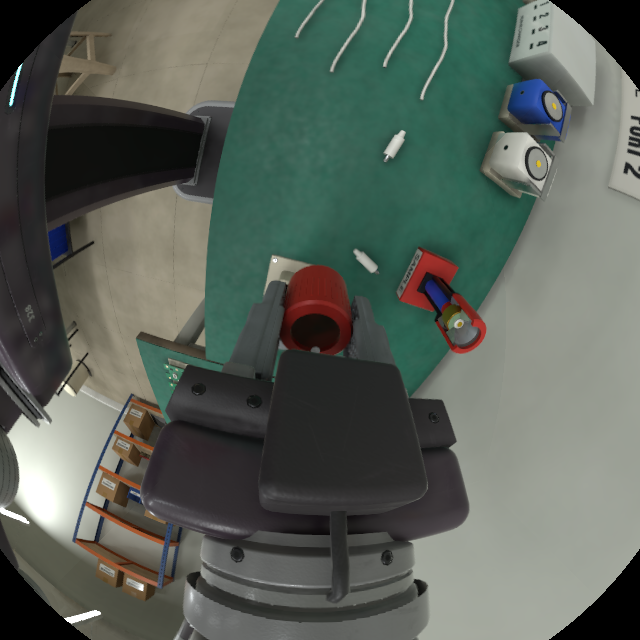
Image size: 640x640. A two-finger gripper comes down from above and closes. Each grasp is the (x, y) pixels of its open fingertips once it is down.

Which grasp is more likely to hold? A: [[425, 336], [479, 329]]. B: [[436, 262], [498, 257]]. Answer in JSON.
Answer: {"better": "A", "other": "misses"}

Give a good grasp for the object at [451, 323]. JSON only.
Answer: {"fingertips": [[435, 335], [477, 303]]}

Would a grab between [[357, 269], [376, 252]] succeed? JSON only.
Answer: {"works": true}

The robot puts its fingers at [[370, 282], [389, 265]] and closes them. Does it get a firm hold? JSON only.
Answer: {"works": false, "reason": "slips"}

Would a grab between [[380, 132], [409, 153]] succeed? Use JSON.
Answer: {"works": true}

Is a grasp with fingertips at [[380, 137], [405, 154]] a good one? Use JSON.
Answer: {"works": true}

